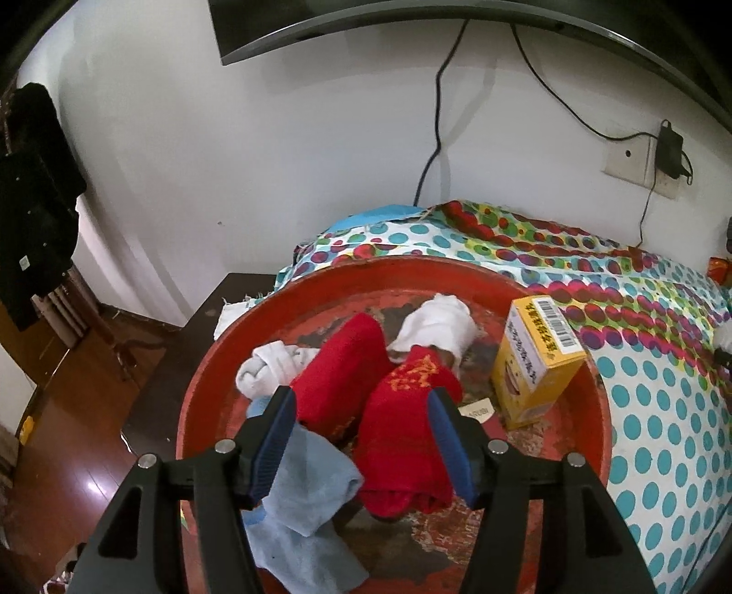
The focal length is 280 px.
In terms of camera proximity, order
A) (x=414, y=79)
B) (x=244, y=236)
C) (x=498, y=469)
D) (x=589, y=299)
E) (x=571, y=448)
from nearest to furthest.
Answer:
(x=498, y=469) → (x=571, y=448) → (x=589, y=299) → (x=414, y=79) → (x=244, y=236)

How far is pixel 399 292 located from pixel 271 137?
1.155 feet

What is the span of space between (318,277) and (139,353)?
4.156ft

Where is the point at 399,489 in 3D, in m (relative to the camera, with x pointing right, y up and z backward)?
(0.018, -0.083, -0.114)

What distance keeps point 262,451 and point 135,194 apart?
36.47 inches

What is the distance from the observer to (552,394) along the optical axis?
0.456ft

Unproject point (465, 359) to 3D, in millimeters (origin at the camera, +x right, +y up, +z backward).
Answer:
(91, -39, -229)

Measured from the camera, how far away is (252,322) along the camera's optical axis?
0.26 m

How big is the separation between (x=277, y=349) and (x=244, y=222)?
44.4 centimetres

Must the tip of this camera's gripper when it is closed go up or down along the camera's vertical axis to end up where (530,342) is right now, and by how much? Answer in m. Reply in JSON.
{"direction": "up", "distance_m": 0.019}

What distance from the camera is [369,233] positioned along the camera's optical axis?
35.1 cm

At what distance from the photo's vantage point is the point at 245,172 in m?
0.46

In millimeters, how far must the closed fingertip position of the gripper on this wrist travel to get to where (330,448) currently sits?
36

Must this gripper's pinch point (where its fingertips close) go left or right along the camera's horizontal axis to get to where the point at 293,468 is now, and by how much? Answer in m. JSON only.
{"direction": "left", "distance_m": 0.031}

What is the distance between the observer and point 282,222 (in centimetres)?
52.3

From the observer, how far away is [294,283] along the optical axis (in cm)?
28.1

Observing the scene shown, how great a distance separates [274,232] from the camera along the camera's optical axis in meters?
0.55

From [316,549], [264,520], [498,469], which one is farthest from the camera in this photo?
[264,520]

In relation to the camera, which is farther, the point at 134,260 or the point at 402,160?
the point at 134,260

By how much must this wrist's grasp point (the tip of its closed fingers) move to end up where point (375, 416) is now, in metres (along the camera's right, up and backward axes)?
(0.009, -0.023, -0.022)

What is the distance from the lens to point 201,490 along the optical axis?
2.04 inches

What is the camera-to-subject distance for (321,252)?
35.0 cm

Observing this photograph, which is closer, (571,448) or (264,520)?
(264,520)

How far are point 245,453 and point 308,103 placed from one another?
1.479 feet

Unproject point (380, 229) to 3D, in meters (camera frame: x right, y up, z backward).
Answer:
(0.026, 0.111, -0.352)

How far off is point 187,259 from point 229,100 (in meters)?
0.52

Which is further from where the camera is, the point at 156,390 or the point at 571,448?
the point at 156,390
